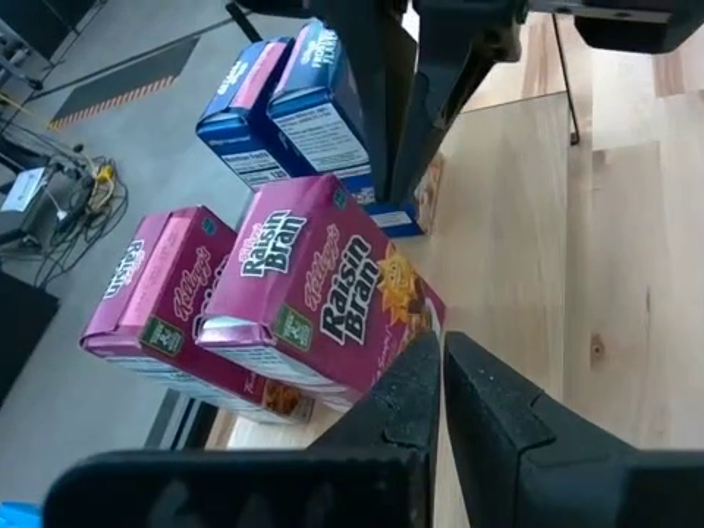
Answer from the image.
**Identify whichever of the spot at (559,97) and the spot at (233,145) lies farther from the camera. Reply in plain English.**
Looks like the spot at (559,97).

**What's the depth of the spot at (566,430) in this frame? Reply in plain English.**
It's roughly 60 millimetres from the lens.

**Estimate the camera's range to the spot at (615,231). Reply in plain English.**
About 294 millimetres.

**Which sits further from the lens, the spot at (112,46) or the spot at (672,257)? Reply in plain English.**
Farther: the spot at (112,46)

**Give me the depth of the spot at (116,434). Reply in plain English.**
About 1733 millimetres.

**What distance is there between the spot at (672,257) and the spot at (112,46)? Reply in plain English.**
Best guess: 5046 millimetres.

